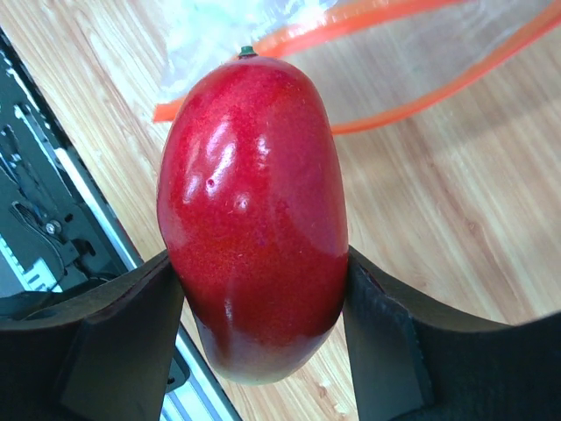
Q: On screen, must the red fruit at [252, 218] move down or up to reach the bag at [382, 60]?
A. up B. down
A: A
Q: Is the red fruit at [252, 218] wider than a width of 40 mm?
A. No B. Yes
A: B
Q: When the bag at [382, 60] is moved over to the red fruit at [252, 218], does it end up farther from the camera or closer to it?
A. closer B. farther
A: A
Q: which way would the bag at [382, 60] have to go, left or right, to be in the middle of the frame horizontally?
A. left B. right
A: A
Q: Which is it in the photo: is the red fruit at [252, 218] to the left or to the right of the bag at [382, 60]?
A. right B. left
A: B
